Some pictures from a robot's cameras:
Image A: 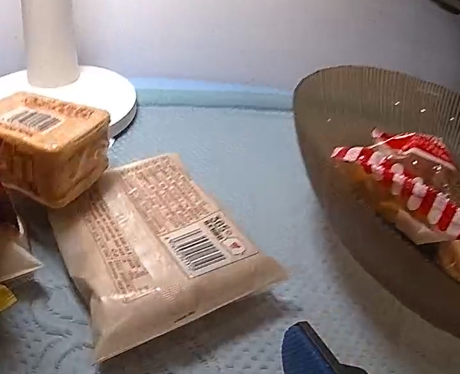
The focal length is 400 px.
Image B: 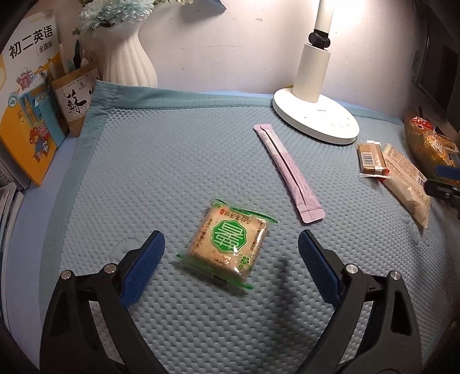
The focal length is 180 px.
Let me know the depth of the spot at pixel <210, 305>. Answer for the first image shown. 16.1 cm.
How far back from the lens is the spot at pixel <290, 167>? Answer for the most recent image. 17.3 cm.
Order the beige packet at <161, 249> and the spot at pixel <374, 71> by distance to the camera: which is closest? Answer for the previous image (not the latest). The beige packet at <161, 249>.
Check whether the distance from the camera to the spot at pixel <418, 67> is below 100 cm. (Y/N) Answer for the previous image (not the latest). Y.
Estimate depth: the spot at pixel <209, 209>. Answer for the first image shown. 20.3 cm.
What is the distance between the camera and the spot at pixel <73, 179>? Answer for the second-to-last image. 18.4 cm.
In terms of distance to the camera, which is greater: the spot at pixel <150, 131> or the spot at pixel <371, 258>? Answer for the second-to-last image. The spot at pixel <150, 131>.
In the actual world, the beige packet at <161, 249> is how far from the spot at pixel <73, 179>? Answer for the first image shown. 5.7 cm.
